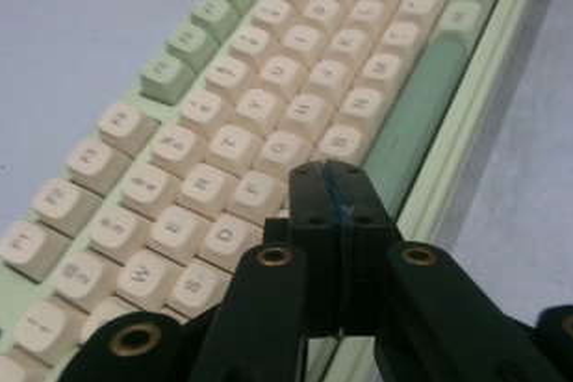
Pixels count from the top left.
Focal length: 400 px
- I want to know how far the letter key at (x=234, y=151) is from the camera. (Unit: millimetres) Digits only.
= 147
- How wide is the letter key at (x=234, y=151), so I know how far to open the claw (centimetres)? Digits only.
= 1.7
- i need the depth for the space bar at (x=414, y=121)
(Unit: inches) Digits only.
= 5.6
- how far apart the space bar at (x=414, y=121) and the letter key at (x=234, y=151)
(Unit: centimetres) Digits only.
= 6.5
